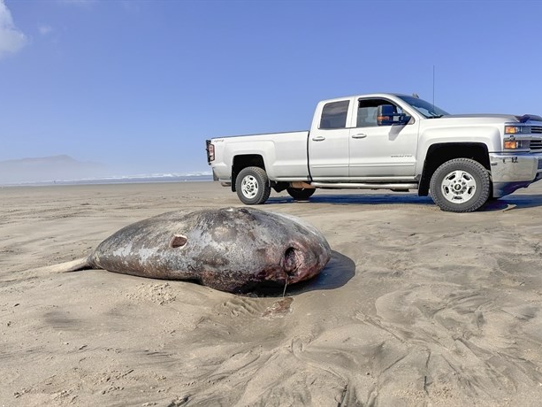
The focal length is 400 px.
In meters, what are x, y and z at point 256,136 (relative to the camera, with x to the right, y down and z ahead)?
(-0.31, -1.48, 8.87)

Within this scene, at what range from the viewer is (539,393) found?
5.82 feet

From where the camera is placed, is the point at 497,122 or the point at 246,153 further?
the point at 246,153

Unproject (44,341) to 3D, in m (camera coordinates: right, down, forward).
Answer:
(-1.30, 0.79, 2.30)

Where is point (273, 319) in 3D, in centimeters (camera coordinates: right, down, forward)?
(2, 80, 274)

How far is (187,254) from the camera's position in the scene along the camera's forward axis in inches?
125

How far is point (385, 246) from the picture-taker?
434 centimetres

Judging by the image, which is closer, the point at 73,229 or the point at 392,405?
the point at 392,405

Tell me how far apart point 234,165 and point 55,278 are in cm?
617

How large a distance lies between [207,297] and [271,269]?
0.55 m

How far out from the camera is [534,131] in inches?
256

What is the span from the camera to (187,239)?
10.6ft

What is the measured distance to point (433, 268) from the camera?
3.55m

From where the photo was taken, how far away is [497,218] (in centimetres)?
578

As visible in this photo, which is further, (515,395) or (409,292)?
(409,292)

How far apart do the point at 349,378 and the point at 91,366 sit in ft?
4.26

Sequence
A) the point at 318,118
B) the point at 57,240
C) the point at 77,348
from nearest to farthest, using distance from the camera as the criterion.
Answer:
the point at 77,348 < the point at 57,240 < the point at 318,118

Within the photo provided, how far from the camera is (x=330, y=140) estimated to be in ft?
25.9

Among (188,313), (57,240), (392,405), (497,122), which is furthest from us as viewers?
(497,122)

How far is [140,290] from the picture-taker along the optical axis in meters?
3.11

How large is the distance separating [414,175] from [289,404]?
239 inches

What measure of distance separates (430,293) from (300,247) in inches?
40.8

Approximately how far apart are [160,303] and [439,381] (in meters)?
1.91
